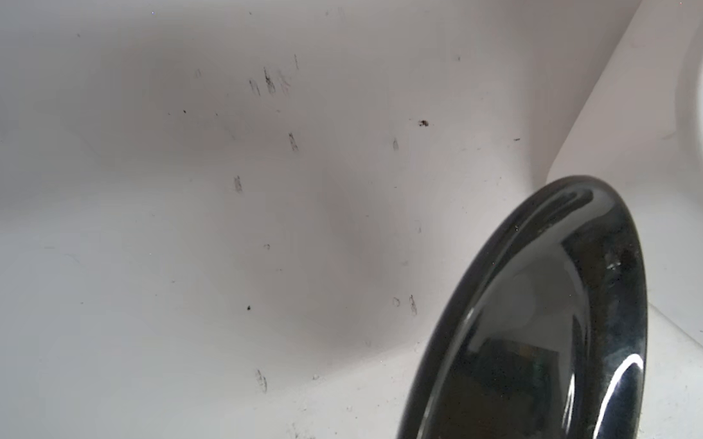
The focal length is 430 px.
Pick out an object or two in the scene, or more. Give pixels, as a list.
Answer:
- glossy black plate [519, 404]

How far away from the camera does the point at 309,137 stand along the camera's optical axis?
0.27 meters

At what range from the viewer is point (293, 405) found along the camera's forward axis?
0.25 meters

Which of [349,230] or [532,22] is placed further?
[532,22]

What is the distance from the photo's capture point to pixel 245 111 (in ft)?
0.88

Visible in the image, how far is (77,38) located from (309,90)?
128 mm

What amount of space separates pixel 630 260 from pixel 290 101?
0.20 meters

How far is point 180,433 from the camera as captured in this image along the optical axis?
0.24 metres

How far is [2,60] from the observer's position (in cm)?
25.6

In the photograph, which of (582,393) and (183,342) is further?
(183,342)

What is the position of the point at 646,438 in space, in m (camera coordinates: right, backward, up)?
(0.205, -0.274, -0.142)

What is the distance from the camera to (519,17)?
0.997 feet

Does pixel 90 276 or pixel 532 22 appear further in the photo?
pixel 532 22

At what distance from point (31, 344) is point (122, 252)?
6.2 cm

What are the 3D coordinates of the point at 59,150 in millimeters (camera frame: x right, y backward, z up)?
(-157, -253, 34)

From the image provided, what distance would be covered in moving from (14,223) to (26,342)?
2.31 inches

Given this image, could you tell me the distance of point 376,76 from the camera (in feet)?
0.93

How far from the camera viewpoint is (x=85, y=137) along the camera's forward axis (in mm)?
256
